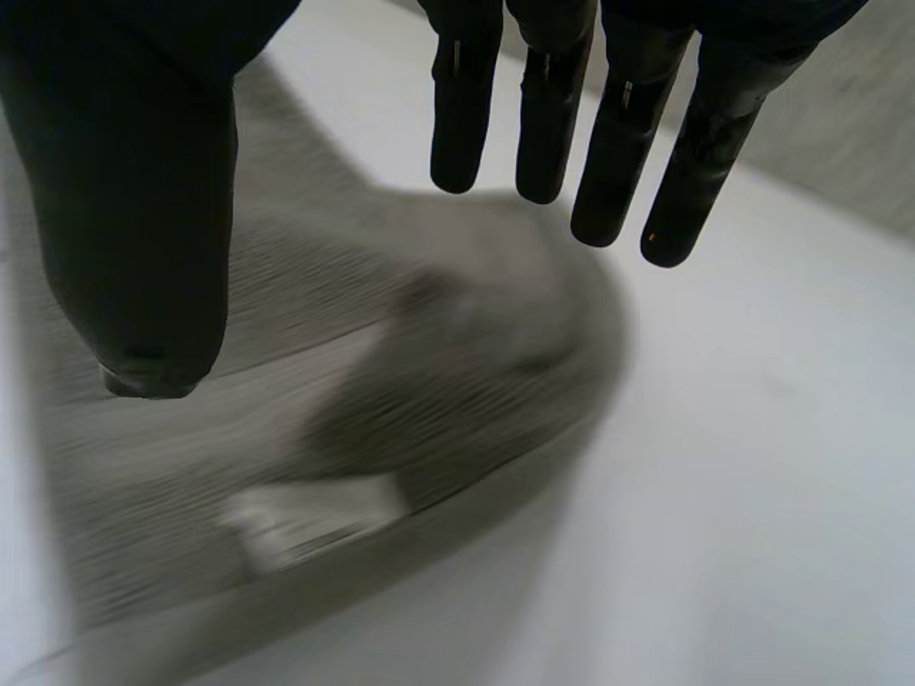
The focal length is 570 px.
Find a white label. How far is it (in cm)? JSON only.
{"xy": [308, 519], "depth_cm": 19.1}
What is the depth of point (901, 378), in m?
0.370
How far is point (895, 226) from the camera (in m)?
0.590
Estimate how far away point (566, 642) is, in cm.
18.5
